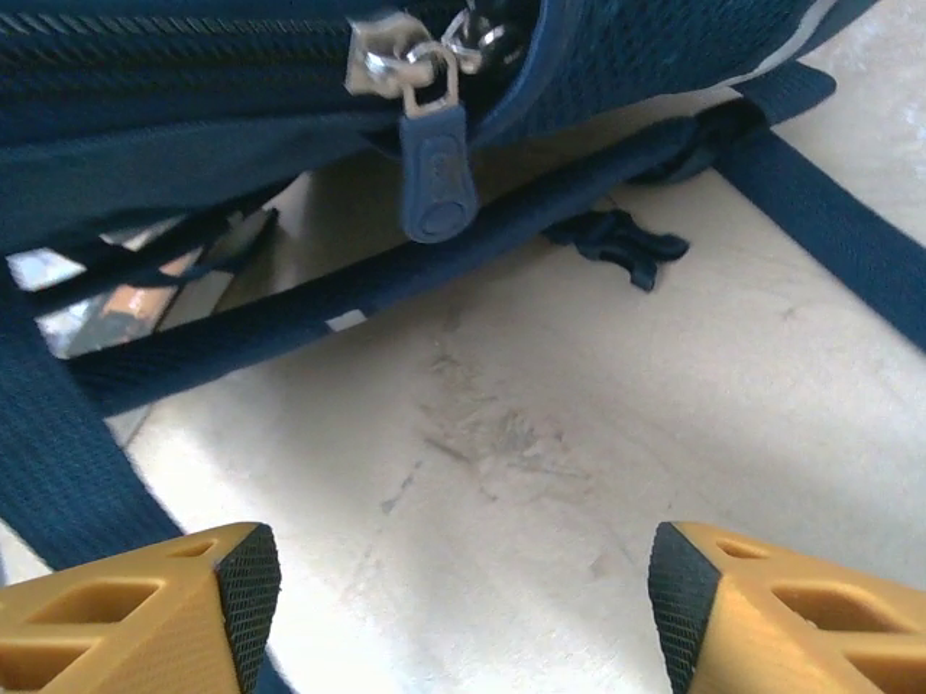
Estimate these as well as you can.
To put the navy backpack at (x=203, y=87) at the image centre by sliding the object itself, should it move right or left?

right

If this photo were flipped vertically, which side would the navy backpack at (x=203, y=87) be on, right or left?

left

